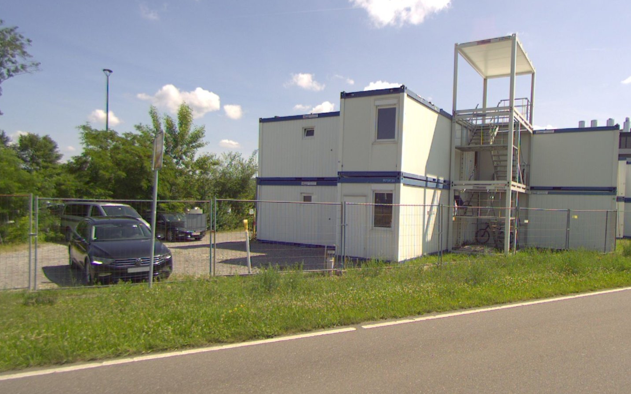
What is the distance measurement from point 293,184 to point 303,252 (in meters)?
4.44

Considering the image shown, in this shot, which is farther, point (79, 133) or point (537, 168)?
point (79, 133)

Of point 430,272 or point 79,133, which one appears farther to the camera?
point 79,133

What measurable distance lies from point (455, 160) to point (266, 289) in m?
13.3

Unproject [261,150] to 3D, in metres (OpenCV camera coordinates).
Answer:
(-2.46, -2.09, 20.60)

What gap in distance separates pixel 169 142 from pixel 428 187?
768 inches

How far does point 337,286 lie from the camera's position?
25.9ft

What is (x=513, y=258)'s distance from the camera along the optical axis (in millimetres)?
11614

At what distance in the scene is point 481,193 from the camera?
21654 mm

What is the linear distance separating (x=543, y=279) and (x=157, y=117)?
85.3 ft

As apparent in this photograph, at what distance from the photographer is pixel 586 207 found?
742 inches

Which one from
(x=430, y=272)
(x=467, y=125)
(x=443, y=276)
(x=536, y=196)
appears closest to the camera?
(x=443, y=276)

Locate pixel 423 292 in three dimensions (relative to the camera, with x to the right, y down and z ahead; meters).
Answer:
(1.83, 1.56, 7.16)

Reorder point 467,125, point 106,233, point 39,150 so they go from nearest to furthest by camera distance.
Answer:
point 106,233 < point 467,125 < point 39,150

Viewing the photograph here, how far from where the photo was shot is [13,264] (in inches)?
515

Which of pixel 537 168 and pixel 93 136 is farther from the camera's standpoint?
pixel 93 136

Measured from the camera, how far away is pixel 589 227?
1878cm

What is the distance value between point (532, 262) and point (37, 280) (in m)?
12.5

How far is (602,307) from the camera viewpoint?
6486mm

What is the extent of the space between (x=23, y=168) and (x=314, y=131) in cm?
1397

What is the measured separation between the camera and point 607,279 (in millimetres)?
8847

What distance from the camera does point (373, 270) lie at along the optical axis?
33.7 feet

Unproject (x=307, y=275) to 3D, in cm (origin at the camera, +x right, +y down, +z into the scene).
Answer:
(-17, 169, 961)
